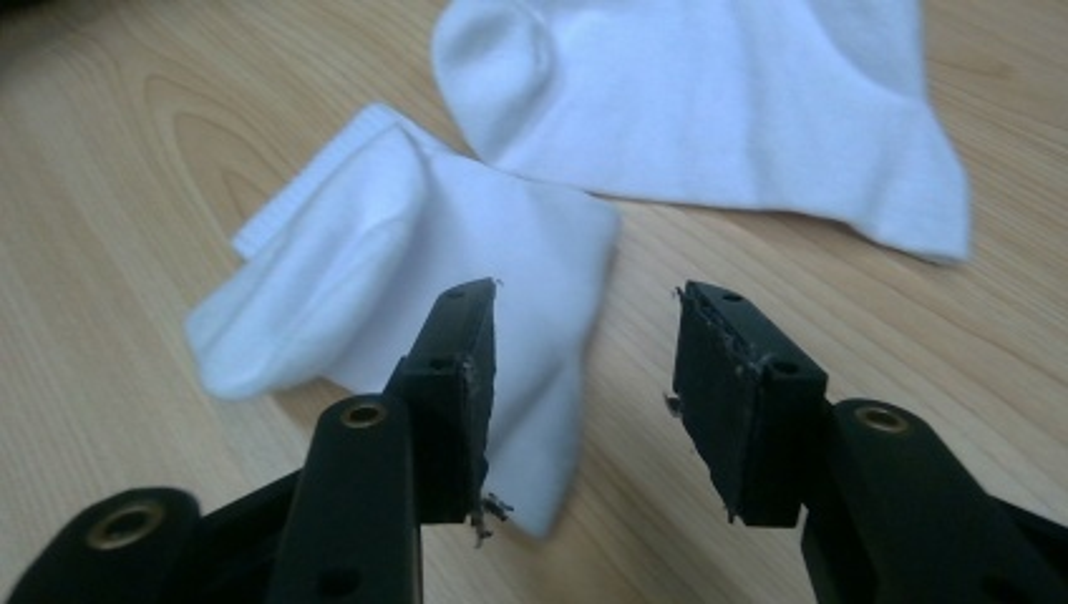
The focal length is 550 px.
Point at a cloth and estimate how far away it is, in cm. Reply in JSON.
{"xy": [724, 104], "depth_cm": 17.7}
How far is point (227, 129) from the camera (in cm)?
20.4
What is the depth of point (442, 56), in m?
0.173
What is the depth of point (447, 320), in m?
0.087
